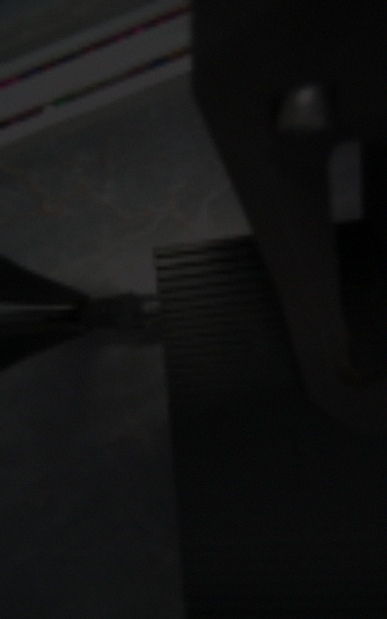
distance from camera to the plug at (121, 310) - 3.3 in.
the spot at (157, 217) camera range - 4.2 in.
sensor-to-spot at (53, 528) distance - 3.5 in.
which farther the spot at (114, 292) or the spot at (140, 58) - The spot at (140, 58).
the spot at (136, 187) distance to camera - 4.4 in.
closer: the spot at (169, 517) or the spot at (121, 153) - The spot at (169, 517).
